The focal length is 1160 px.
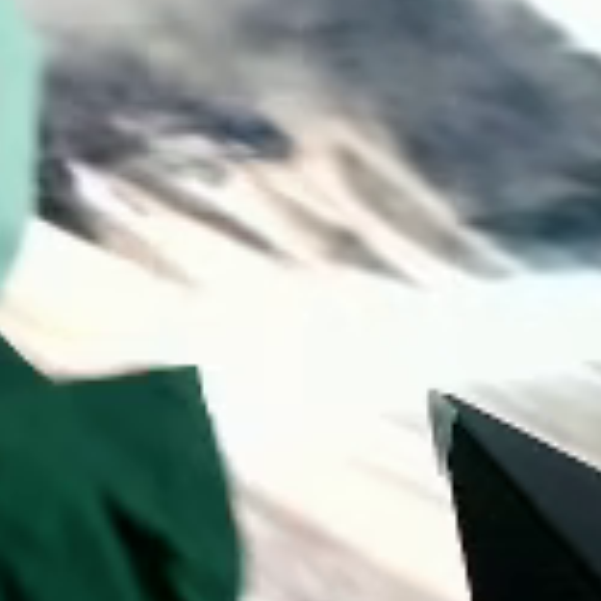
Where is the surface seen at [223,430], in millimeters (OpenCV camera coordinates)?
(-27, 46, 409)

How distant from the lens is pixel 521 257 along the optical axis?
18.10 inches

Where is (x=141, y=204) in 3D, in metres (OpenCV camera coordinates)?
(-0.059, -0.036, 0.427)

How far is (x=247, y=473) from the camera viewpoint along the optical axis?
1.338ft

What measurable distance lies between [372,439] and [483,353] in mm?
57

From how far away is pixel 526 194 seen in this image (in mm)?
468

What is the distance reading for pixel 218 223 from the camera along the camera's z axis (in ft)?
1.42

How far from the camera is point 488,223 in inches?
18.14

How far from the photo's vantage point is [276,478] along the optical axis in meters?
0.41

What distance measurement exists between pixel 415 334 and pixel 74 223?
13.4 centimetres

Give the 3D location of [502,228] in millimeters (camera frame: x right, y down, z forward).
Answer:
(79, -28, 461)

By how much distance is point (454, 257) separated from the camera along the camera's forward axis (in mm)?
453

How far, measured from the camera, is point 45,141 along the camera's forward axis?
16.76 inches

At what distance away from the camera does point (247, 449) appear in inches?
16.13

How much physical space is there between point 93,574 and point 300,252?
149 mm

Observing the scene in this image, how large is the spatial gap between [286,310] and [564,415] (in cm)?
11.2

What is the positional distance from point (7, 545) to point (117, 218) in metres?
0.14

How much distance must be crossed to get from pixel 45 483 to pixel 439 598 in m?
0.15
